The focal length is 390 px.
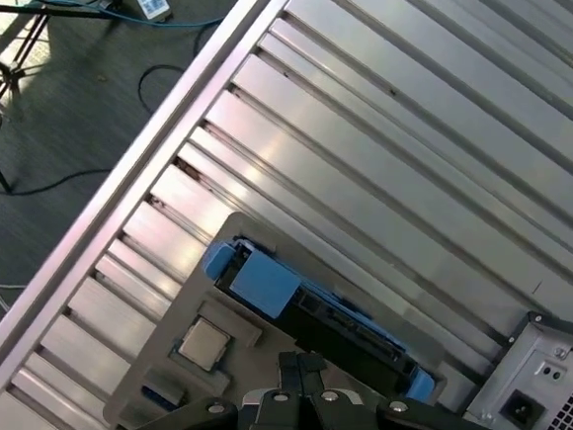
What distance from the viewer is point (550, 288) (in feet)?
1.136

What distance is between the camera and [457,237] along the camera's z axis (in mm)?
345

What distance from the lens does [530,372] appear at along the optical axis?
0.317m

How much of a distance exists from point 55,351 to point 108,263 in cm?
8.7

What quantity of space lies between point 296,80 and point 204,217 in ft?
0.481

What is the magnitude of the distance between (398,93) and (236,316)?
0.238 m

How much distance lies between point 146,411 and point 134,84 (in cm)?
108.6

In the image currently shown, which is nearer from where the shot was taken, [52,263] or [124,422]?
[124,422]

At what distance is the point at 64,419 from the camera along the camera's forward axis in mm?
322

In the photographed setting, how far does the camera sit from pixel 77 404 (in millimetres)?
323

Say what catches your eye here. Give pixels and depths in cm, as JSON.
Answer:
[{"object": "disk", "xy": [315, 309], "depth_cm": 18.2}]

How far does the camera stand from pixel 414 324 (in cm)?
33.8

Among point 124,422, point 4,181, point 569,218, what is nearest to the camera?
point 124,422

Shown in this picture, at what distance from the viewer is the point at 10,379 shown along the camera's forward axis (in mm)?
322

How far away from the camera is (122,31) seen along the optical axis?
1179mm

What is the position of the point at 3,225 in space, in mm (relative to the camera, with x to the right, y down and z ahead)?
(-852, 32, 1140)

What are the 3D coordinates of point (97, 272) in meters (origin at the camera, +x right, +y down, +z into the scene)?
(-0.166, 0.050, 0.336)

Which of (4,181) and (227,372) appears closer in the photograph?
(227,372)
